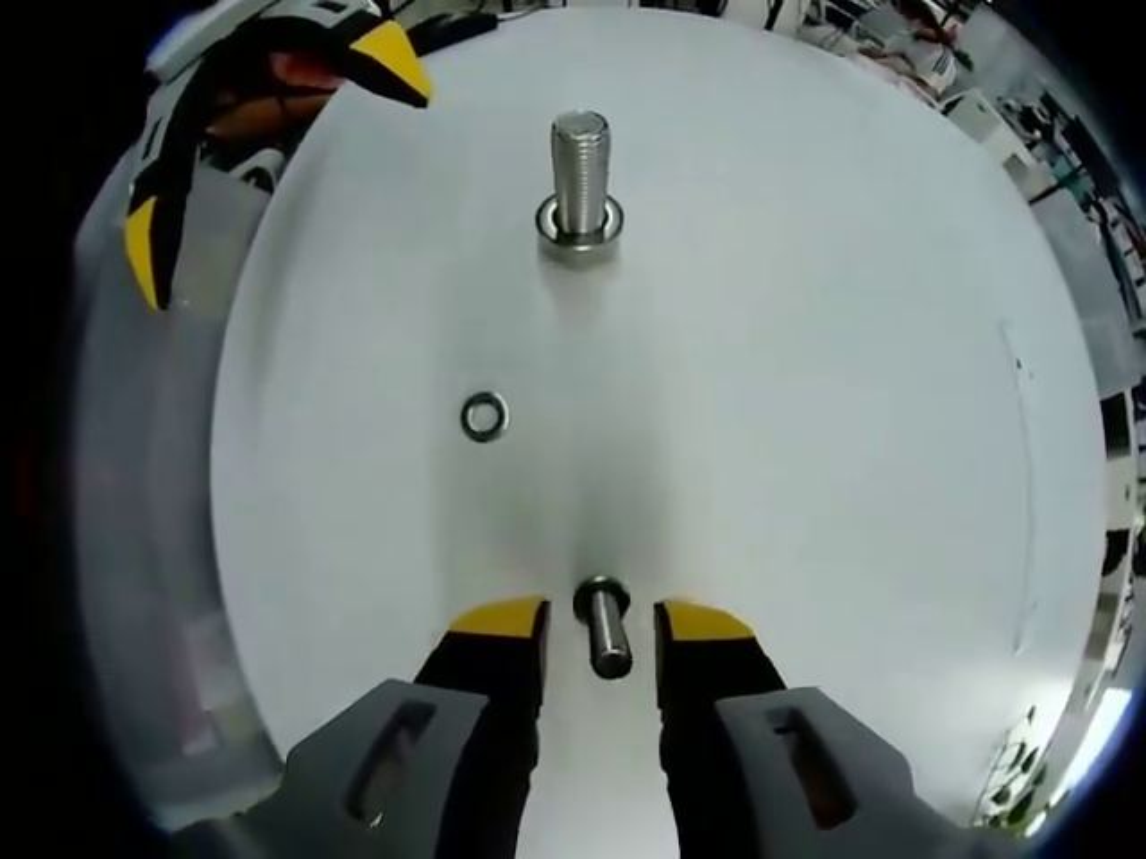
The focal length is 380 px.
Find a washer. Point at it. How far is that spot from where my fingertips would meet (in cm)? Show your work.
Where the fingertips would meet: pixel (597, 611), depth ≈ 12.5 cm
Washer: pixel (482, 417), depth ≈ 14.2 cm
Ahead = object depth - fingertip depth = 14.2 - 12.5 = 1.7 cm
Right of the fingertips ≈ -4.4 cm
Down from the fingertips ≈ -7.0 cm
Total distance = sqrt(ahead^2 + right^2 + down^2) = sqrt(1.7^2 + (-4.4)^2 + (-7.0)^2) = 8.4 cm
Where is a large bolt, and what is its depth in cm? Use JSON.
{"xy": [581, 181], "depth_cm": 10.7}
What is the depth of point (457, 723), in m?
0.052
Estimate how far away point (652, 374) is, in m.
0.145
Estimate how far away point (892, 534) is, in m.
0.134
